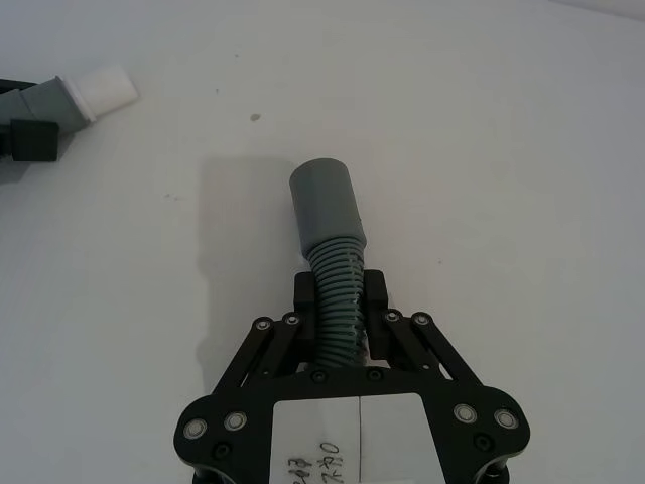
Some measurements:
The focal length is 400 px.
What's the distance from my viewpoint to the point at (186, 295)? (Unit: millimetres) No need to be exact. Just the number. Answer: 158
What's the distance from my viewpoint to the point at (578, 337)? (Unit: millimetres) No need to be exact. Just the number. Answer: 161
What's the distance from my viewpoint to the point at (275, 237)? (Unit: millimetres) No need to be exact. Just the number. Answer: 169
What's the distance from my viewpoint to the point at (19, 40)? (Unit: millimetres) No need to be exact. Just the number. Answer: 199
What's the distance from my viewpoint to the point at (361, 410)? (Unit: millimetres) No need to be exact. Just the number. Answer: 105
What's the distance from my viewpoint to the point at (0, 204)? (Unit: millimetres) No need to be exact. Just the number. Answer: 167
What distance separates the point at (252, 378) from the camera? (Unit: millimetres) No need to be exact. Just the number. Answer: 128
